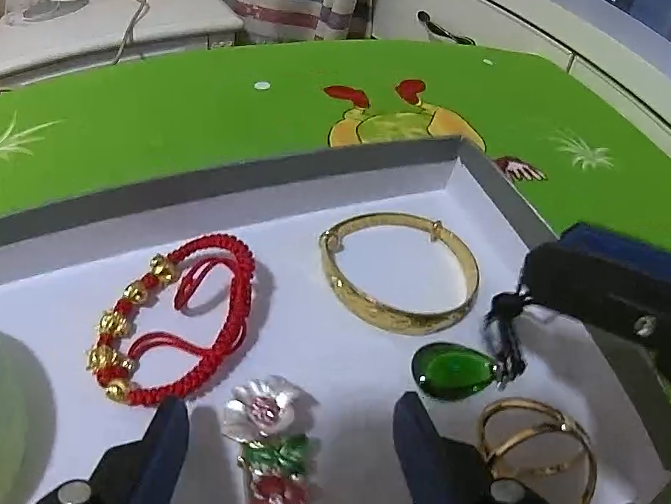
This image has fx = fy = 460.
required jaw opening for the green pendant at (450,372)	1.9 centimeters
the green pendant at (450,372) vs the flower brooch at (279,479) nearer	the flower brooch
